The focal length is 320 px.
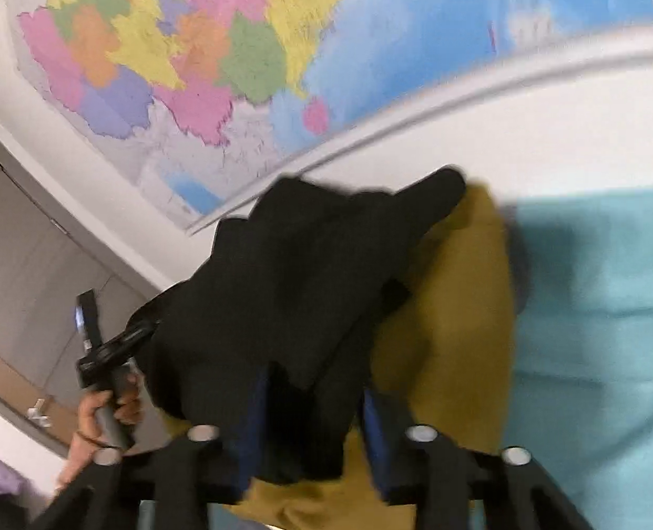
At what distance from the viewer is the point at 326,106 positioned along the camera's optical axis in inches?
10.20

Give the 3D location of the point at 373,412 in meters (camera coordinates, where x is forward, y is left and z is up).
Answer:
(0.086, -0.014, -0.042)

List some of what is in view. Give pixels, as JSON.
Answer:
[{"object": "mustard-yellow garment", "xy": [459, 321]}]

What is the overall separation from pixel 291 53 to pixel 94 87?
373mm

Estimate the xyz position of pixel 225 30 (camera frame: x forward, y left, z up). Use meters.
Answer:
(0.224, 0.084, 0.213)

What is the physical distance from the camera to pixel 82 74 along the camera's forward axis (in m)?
0.336

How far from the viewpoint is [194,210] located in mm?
569

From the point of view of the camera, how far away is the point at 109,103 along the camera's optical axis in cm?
38.4

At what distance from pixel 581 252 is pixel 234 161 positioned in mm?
390

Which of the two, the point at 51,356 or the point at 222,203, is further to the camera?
the point at 51,356

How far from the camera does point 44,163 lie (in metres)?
0.792

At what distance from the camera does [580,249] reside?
190 mm

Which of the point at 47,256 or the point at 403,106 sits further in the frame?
the point at 47,256

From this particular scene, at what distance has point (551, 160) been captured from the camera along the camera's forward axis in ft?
0.614

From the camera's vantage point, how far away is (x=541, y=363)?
179 millimetres

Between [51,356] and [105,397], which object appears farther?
[51,356]

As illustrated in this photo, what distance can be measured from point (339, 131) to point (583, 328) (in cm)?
25.5

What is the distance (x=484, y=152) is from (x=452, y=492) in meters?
0.235
